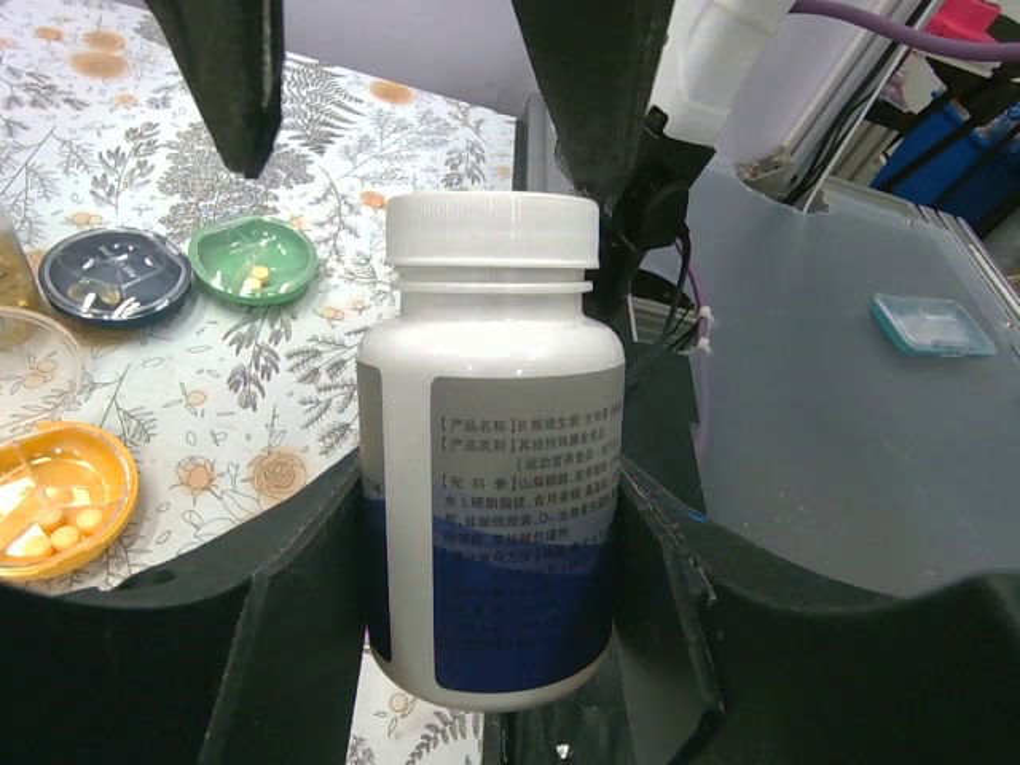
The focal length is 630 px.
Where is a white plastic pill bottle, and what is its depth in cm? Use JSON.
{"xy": [491, 399], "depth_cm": 9.6}
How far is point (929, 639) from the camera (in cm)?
3.8
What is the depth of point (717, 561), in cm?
8.0
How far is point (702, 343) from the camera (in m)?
0.48
